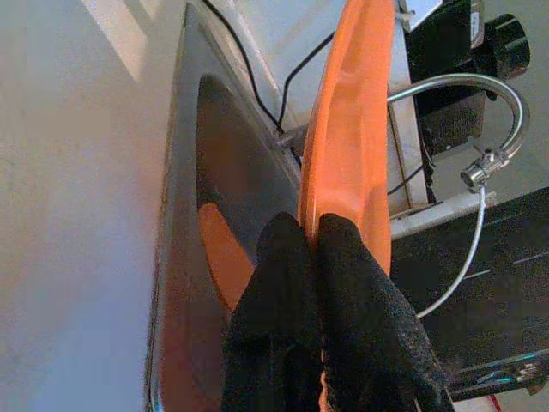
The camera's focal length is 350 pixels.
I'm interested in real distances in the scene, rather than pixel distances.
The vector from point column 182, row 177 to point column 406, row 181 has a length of 0.57 m.
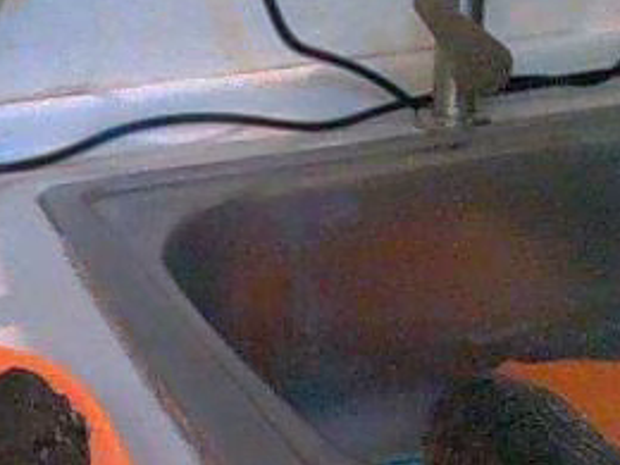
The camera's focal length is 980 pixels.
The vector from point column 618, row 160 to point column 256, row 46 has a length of 0.22 m.
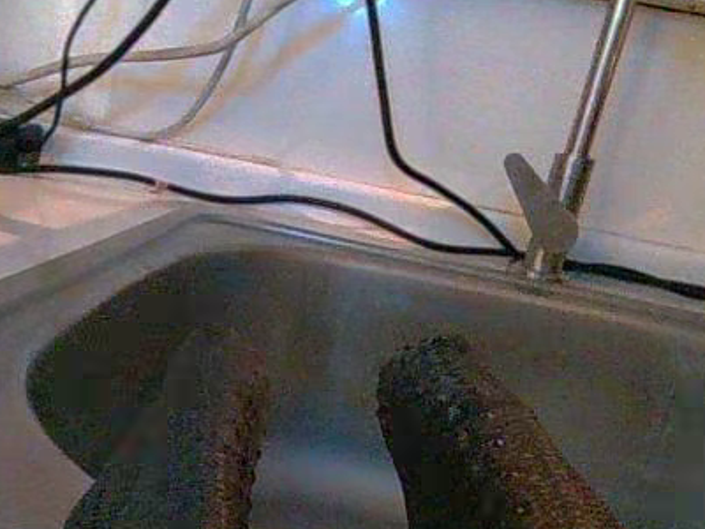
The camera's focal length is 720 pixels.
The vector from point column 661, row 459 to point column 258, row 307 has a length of 0.29 m.
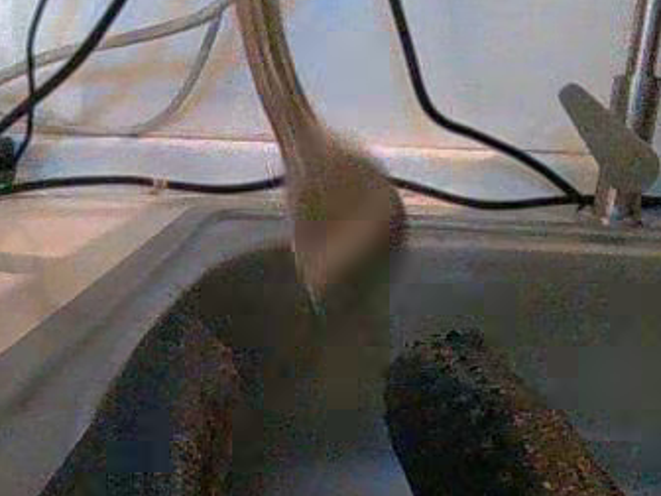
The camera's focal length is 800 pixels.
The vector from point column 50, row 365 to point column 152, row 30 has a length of 0.30 m.
